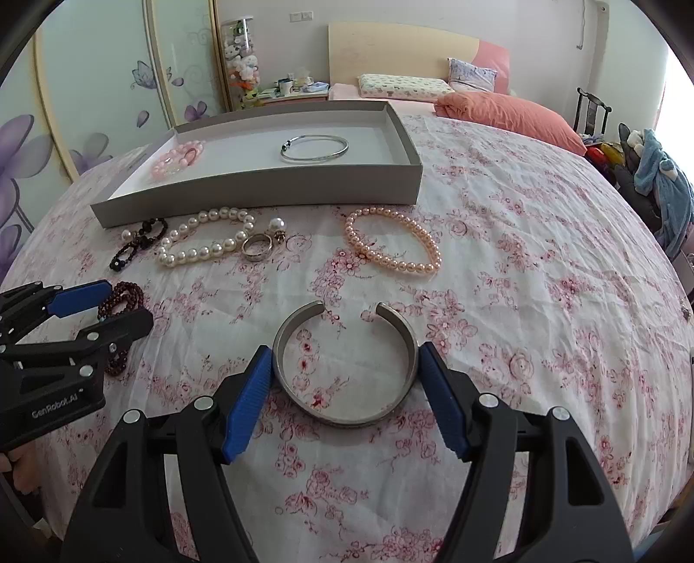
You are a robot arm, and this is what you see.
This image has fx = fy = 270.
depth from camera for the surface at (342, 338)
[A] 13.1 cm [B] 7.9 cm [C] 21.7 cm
A
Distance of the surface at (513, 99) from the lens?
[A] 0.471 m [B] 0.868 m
B
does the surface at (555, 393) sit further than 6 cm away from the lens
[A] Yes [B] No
A
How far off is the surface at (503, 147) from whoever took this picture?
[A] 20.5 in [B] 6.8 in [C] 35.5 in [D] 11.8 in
D
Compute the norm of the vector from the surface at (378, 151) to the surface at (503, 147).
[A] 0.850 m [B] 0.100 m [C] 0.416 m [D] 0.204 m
D
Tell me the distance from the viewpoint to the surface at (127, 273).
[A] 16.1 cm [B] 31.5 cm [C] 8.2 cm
A
